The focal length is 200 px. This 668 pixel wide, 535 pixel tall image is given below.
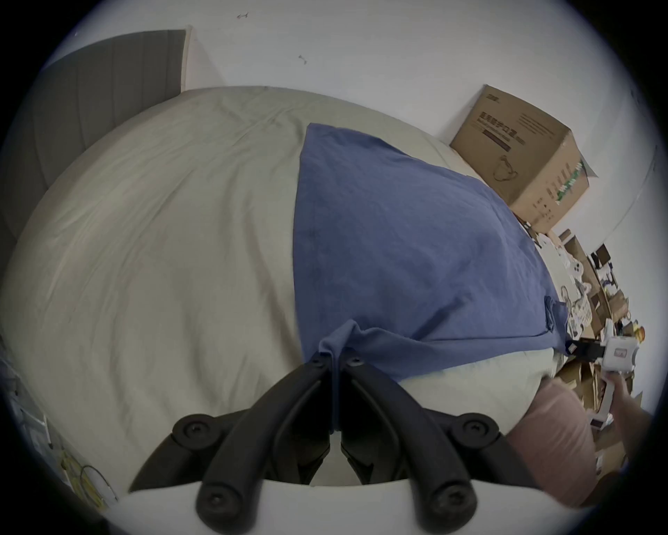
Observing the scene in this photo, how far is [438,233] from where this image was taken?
22.0cm

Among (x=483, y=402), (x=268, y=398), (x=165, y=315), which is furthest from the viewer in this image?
(x=483, y=402)

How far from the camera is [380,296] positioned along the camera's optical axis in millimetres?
156

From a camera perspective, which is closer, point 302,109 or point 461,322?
point 461,322

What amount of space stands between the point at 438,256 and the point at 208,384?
231 mm

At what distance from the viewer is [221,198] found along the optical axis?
0.165m

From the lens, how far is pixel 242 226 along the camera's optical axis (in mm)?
154

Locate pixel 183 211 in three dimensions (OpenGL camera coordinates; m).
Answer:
(-0.140, 0.053, -0.145)

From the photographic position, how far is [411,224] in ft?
0.706

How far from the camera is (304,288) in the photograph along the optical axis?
14.3 cm

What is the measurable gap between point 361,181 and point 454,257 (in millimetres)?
148

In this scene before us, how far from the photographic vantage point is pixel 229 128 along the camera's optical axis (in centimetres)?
25.9

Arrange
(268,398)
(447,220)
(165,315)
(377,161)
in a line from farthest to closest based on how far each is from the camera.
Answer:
1. (377,161)
2. (447,220)
3. (165,315)
4. (268,398)

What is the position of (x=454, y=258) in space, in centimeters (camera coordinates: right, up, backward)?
(14.1, 1.1, -20.4)

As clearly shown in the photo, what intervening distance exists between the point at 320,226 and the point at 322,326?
9.3 centimetres

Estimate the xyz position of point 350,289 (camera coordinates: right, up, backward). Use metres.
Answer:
(0.012, -0.016, -0.153)

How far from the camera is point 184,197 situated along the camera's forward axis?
153mm

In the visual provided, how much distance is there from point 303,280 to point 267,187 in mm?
113

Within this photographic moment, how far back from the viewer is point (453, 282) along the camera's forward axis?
18.6 cm

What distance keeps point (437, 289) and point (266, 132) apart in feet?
1.125

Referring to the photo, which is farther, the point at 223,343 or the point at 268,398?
the point at 223,343

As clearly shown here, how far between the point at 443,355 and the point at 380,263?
0.327ft

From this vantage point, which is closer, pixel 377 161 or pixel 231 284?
pixel 231 284
